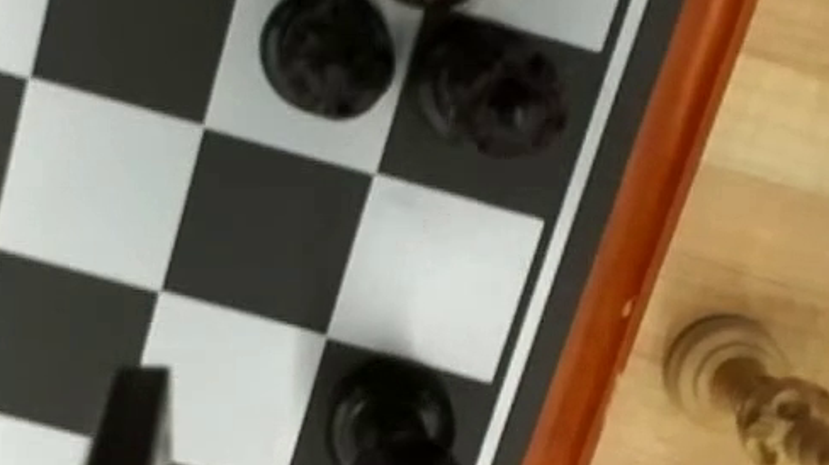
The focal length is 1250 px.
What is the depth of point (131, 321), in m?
0.286
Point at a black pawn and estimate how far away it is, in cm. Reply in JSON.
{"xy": [328, 41], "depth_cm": 25.2}
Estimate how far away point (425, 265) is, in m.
0.283
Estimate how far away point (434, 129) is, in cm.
27.5
